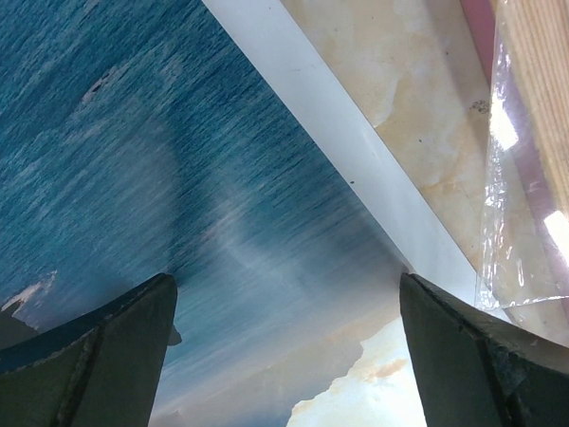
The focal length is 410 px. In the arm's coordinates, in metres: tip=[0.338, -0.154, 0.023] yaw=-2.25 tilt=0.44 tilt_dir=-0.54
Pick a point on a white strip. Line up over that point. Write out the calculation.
White strip: at (261, 27)
Going straight down, the gripper lands at: (287, 275)
Gap right in the image ~ -0.008 m
Gap up in the image ~ 0.083 m
Image right, in the arm's axes = (cos(yaw), sin(yaw)) = (cos(-2.25), sin(-2.25)) = (-0.628, -0.778)
Image up, in the arm's axes = (-sin(yaw), cos(yaw)) = (0.778, -0.628)
Move = gap right * image right + gap up * image up = -0.008 * (-0.628, -0.778) + 0.083 * (0.778, -0.628) = (0.070, -0.046) m
Target = tip + move = (0.338, -0.154) + (0.070, -0.046) = (0.408, -0.200) m
Length of the move = sqrt(0.070**2 + (-0.046)**2) = 0.084 m
Already lined up (within 0.02 m)? 0.084 >= 0.02, so no
